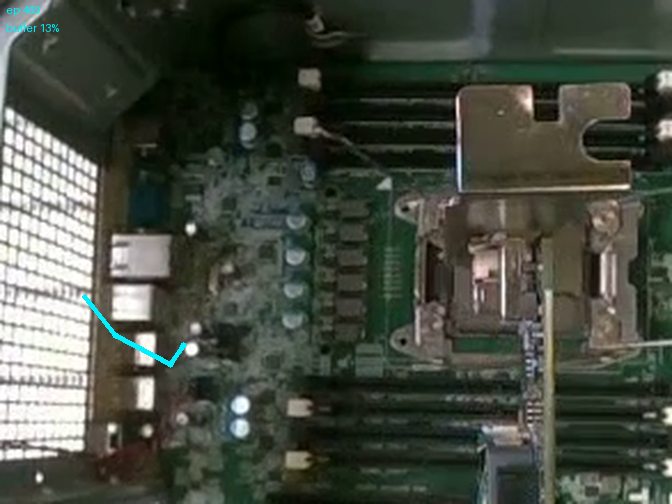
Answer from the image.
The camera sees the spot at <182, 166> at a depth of 40.3 cm.
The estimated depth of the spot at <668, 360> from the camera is 35.6 cm.
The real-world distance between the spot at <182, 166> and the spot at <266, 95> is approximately 4.8 cm.
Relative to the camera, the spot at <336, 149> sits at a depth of 39.0 cm.
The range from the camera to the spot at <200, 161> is 40.2 cm.
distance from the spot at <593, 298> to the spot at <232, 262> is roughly 15.1 cm
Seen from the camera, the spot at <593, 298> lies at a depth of 36.1 cm.
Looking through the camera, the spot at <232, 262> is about 39.0 cm away.
